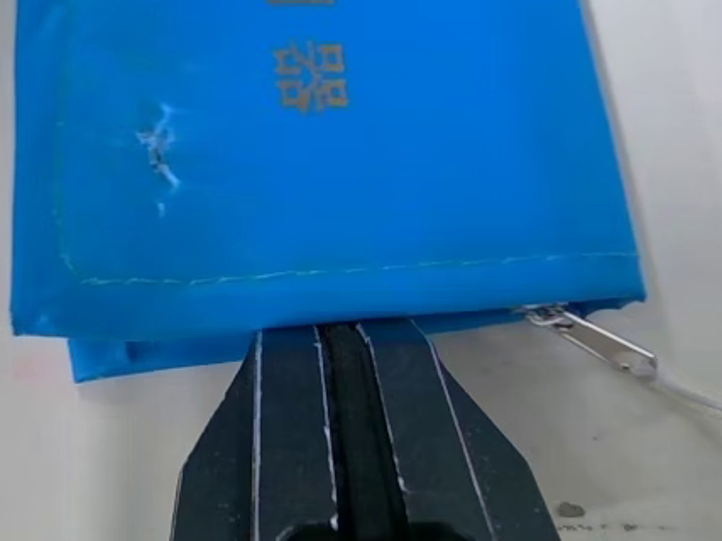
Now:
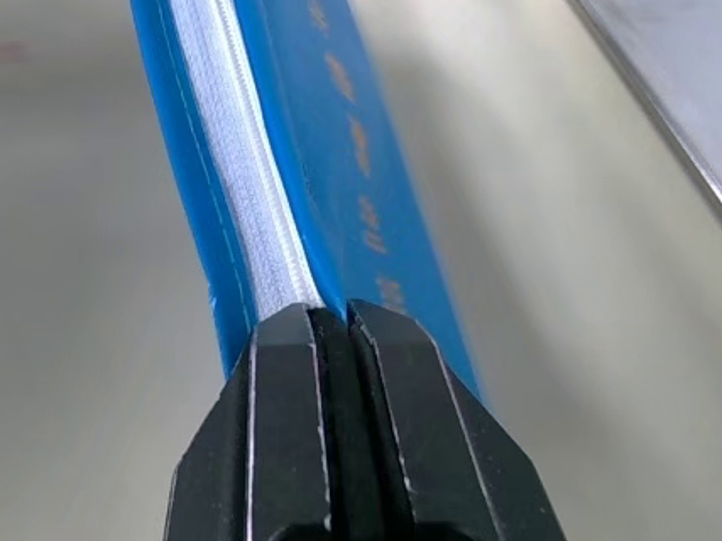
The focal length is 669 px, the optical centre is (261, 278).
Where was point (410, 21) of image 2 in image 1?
out of view
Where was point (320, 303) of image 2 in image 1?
moved
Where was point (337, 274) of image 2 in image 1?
moved
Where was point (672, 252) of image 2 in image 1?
out of view
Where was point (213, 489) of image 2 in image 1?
on the gripper
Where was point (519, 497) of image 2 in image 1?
on the gripper
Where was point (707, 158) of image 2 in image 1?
out of view
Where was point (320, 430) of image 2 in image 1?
on the gripper
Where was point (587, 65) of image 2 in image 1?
out of view
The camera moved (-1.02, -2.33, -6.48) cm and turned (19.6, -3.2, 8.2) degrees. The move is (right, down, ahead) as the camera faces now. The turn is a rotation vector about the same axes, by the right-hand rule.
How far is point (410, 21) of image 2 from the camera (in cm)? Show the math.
Same point in image 1: out of view, so can't triangulate
Depth ≈ 25.2 cm
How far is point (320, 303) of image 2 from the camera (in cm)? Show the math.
Same point in image 1: it moved, so can't triangulate
Depth ≈ 9.6 cm
